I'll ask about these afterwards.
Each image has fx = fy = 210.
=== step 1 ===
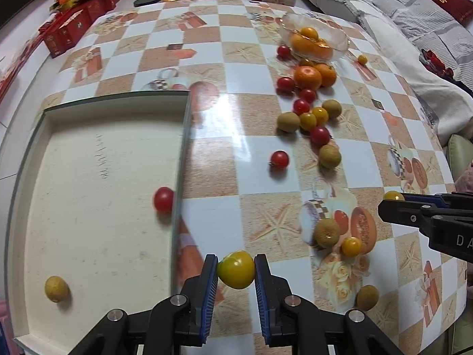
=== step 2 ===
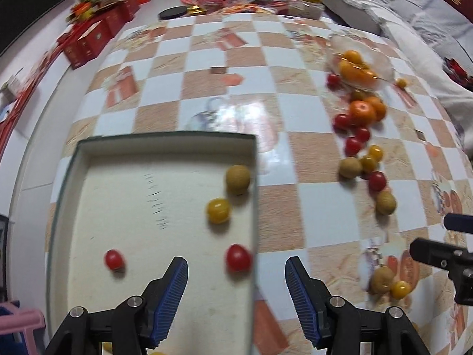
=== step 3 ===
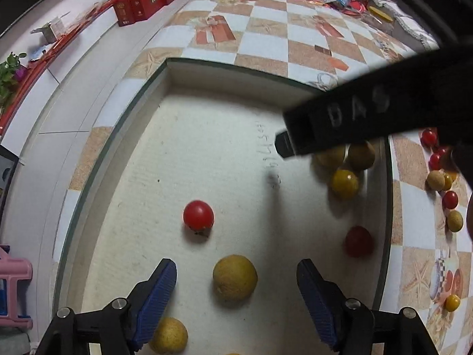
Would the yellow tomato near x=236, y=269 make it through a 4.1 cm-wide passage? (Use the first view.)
Yes

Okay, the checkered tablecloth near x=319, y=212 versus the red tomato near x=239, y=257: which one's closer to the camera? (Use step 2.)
The red tomato

